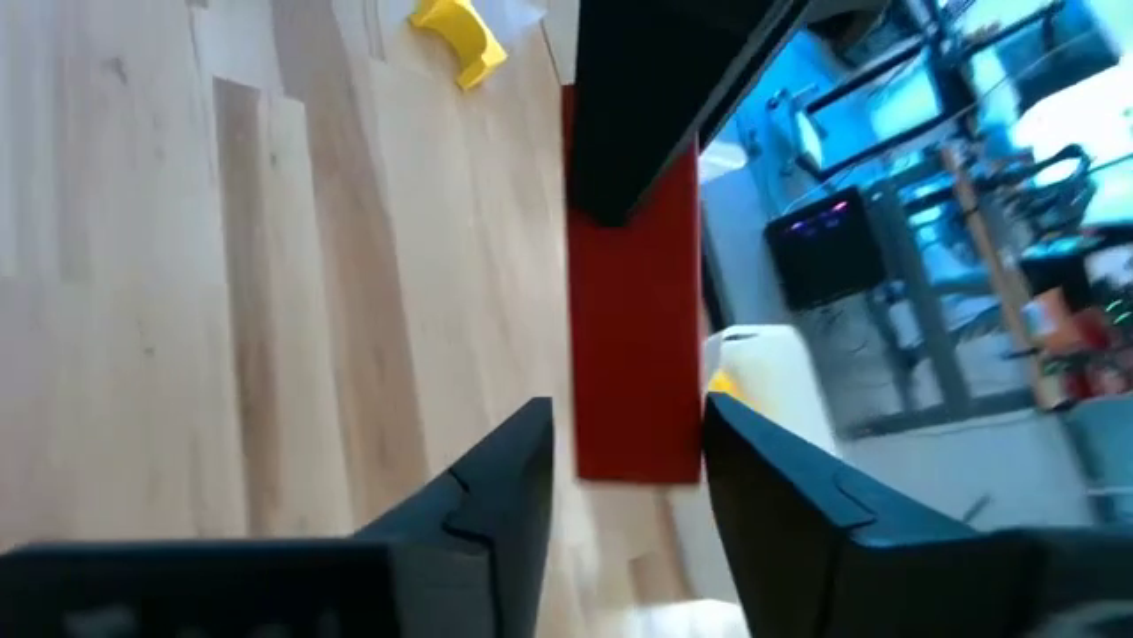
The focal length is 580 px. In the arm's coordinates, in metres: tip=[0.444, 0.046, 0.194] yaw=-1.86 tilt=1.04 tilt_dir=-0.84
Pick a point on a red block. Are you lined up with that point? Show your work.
Red block: at (634, 263)
Going straight down, the gripper lands at: (633, 418)
Gap right in the image ≈ -0.013 m
Gap up in the image ≈ 0.022 m
Image right, in the arm's axes = (cos(yaw), sin(yaw)) = (cos(-1.86), sin(-1.86)) = (-0.285, -0.958)
Image up, in the arm's axes = (-sin(yaw), cos(yaw)) = (0.958, -0.285)
Move = gap right * image right + gap up * image up = -0.013 * (-0.285, -0.958) + 0.022 * (0.958, -0.285) = (0.025, 0.006) m
Goal = tip + move = (0.444, 0.046) + (0.025, 0.006) = (0.469, 0.052) m
Length of the move = sqrt(0.025^2 + 0.006^2) = 0.026 m
Lined up (within 0.02 m)? 0.026 >= 0.02, so no
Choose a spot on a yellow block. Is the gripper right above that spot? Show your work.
Yellow block: at (466, 38)
Going straight down, the gripper lands at: (633, 418)
Gap right in the image ≈ 0.046 m (as if seen from straight overhead; perspective puts the point's pixel left of the landing spot)
Gap up in the image ≈ 0.331 m
Image right, in the arm's axes = (cos(yaw), sin(yaw)) = (cos(-1.86), sin(-1.86)) = (-0.285, -0.958)
Image up, in the arm's axes = (-sin(yaw), cos(yaw)) = (0.958, -0.285)
Move = gap right * image right + gap up * image up = 0.046 * (-0.285, -0.958) + 0.331 * (0.958, -0.285) = (0.304, -0.138) m
Goal = tip + move = (0.444, 0.046) + (0.304, -0.138) = (0.748, -0.092) m
Length of the move = sqrt(0.304^2 + (-0.138)^2) = 0.334 m
Lined up (within 0.02 m)? 0.334 >= 0.02, so no
